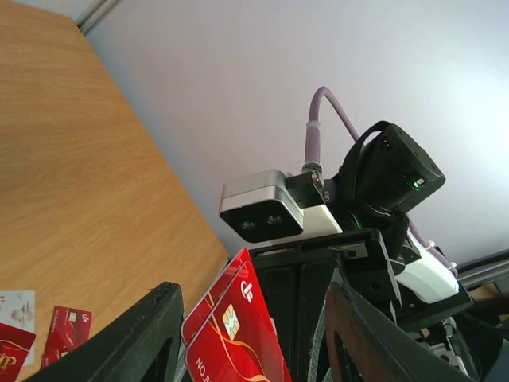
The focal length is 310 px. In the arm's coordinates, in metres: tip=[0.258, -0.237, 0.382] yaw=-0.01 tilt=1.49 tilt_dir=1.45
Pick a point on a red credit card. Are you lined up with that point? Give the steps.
Red credit card: pixel (69, 326)
Spot straight below the gripper: (205, 321)
Offset right in the image ≈ 0.091 m (measured in the arm's xy plane; from this camera angle, the point appears left of the landing spot)
Offset up in the image ≈ 0.174 m
Image right, in the arm's axes = (cos(yaw), sin(yaw)) = (cos(-0.01), sin(-0.01)) = (1.000, -0.010)
Image up, in the arm's axes = (-sin(yaw), cos(yaw)) = (0.010, 1.000)
Move = offset right × image right + offset up × image up = 0.091 × (1.000, -0.010) + 0.174 × (0.010, 1.000) = (0.093, 0.173) m
New position = tip + move = (0.258, -0.237) + (0.093, 0.173) = (0.351, -0.064) m
Length of the move = √(0.093² + 0.173²) = 0.196 m
Lined up (within 0.02 m)? 0.196 ≥ 0.02, so no
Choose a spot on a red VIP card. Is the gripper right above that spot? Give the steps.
Red VIP card: pixel (193, 321)
Spot straight below the gripper: (205, 321)
Offset right in the image ≈ -0.004 m
Offset up in the image ≈ -0.003 m
Image right, in the arm's axes = (cos(yaw), sin(yaw)) = (cos(-0.01), sin(-0.01)) = (1.000, -0.010)
Image up, in the arm's axes = (-sin(yaw), cos(yaw)) = (0.010, 1.000)
Move = offset right × image right + offset up × image up = -0.004 × (1.000, -0.010) + (-0.003) × (0.010, 1.000) = (-0.004, -0.003) m
New position = tip + move = (0.258, -0.237) + (-0.004, -0.003) = (0.254, -0.240) m
Length of the move = √((-0.004)² + (-0.003)²) = 0.005 m
Lined up (within 0.02 m)? 0.005 < 0.02, so yes
